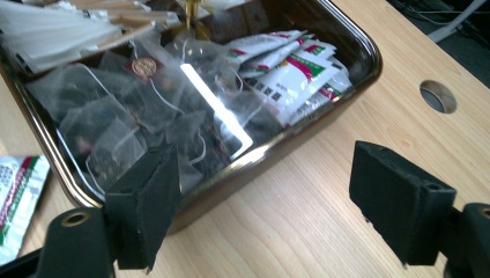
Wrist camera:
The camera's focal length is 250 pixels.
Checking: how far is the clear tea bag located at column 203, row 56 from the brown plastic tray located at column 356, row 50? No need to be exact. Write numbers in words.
six inches
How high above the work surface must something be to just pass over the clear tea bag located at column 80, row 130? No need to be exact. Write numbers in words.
two inches
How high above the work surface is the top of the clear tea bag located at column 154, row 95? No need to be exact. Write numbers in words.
two inches
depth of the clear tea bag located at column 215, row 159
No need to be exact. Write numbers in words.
six inches
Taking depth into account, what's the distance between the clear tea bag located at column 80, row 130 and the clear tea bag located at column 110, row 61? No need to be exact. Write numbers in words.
two inches
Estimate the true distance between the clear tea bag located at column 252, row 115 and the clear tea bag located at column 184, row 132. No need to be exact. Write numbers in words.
two inches
